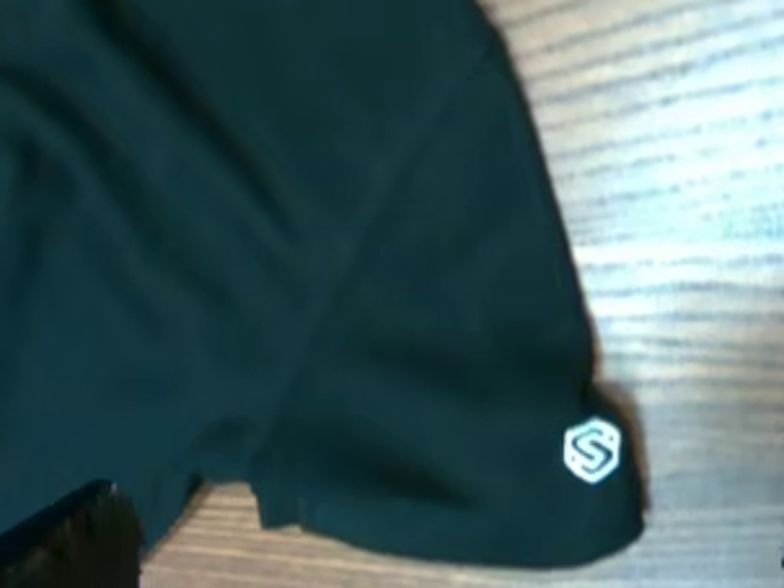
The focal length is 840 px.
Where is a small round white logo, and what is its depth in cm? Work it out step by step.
Location: (591, 452)
Opposite edges: (592, 418), (592, 483)
Span in the image = 483 - 418 = 65 px
Physical span ~ 2.2 cm
Depth = focal length * physical span / span in the image = 840 * 2.2 / 65 = 28.4 cm
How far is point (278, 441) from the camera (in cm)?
32.4
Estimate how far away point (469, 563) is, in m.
0.30
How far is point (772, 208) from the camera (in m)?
0.26
